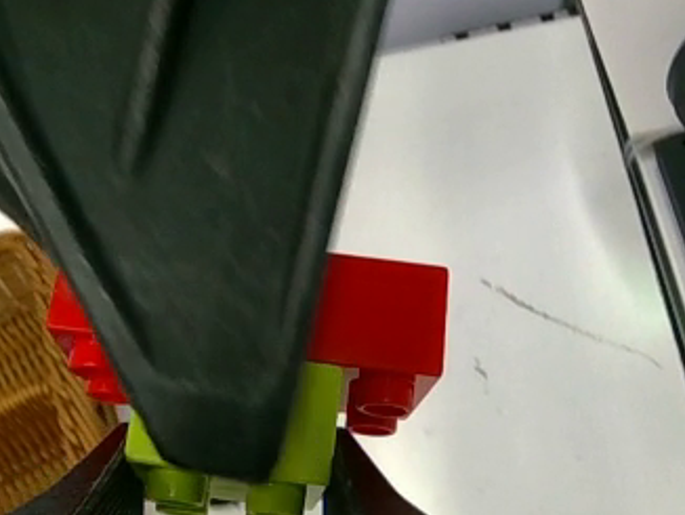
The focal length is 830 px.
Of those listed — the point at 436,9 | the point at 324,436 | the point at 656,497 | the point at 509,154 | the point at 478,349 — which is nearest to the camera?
the point at 324,436

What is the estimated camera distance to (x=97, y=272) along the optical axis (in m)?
0.088

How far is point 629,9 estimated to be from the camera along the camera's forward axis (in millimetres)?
561

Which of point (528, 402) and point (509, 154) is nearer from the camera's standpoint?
point (528, 402)

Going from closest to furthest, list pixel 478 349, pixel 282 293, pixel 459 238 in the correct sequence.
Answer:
pixel 282 293 → pixel 478 349 → pixel 459 238

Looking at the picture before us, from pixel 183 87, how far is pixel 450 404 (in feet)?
1.099

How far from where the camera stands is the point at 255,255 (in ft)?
0.291

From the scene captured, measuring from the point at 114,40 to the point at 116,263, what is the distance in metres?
0.024

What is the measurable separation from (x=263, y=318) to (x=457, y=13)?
0.578m

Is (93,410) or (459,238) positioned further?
(459,238)

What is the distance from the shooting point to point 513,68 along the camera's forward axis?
561mm

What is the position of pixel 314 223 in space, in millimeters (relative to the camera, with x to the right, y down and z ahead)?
(-3, -3, 91)

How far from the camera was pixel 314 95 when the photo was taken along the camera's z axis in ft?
0.298

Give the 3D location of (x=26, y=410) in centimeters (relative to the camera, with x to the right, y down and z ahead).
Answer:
(-15.7, 7.6, 39.0)

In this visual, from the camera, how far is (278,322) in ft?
0.290

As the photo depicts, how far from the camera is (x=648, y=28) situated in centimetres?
54.5

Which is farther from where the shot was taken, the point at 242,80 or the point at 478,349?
the point at 478,349

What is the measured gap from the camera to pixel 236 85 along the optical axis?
9.1 centimetres

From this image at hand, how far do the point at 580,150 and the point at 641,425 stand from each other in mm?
183

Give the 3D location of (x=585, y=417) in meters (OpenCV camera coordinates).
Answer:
(0.112, 0.075, 0.388)

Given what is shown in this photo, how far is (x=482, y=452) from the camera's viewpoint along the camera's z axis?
385 millimetres

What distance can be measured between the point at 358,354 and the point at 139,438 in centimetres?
3.7

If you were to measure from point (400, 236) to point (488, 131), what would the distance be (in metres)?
0.096
